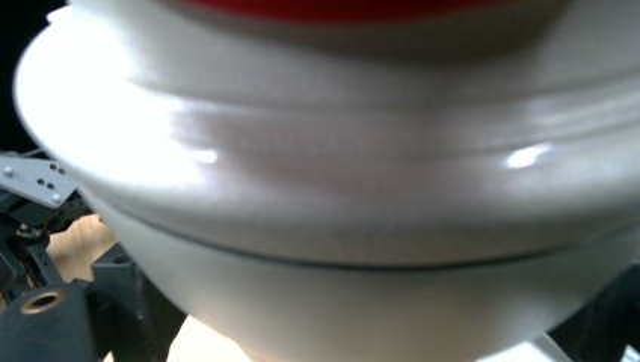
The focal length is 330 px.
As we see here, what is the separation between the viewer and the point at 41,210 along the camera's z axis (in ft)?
0.939

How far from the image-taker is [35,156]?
28.1 cm

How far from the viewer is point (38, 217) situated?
11.18 inches

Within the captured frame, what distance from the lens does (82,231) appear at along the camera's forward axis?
0.369 metres

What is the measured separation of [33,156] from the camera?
11.01 inches

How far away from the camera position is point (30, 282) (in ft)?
0.900

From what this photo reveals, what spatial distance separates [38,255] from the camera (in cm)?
27.7

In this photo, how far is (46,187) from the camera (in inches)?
11.03
